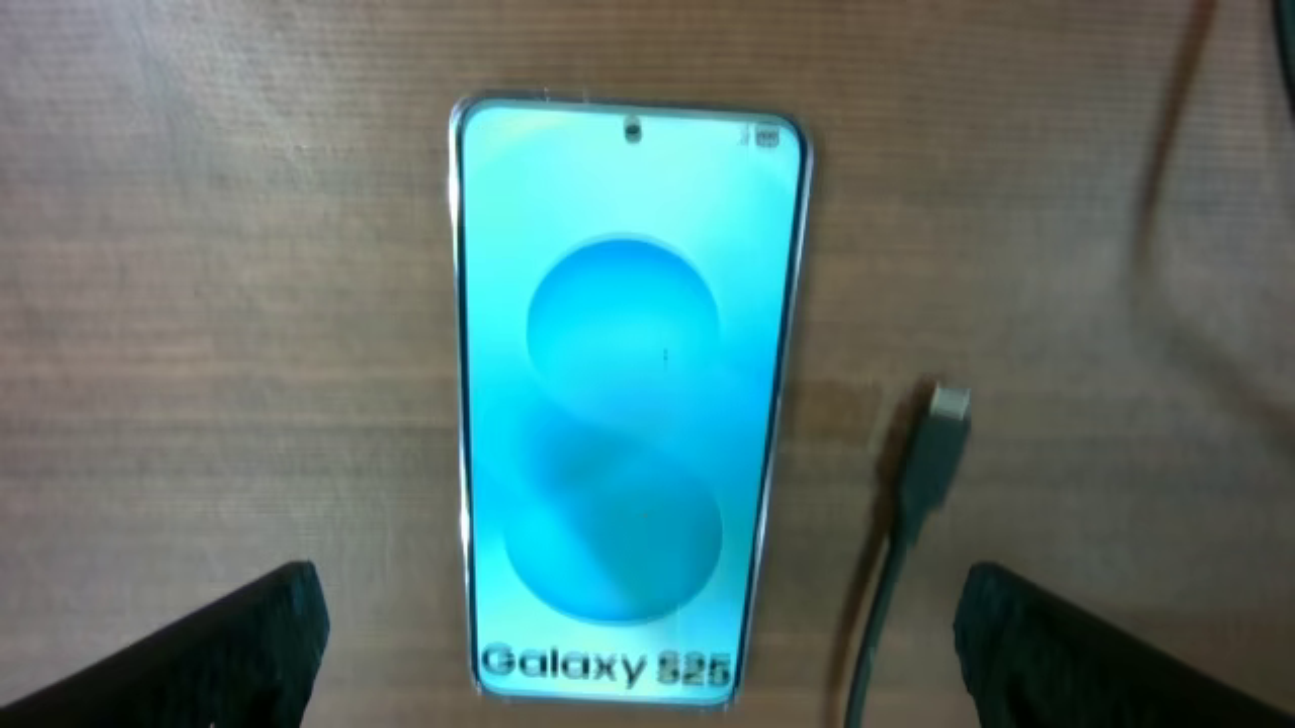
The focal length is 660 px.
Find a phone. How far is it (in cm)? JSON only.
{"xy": [628, 203], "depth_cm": 13.1}
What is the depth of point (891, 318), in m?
0.15
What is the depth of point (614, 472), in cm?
14.9
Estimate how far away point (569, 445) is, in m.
0.15
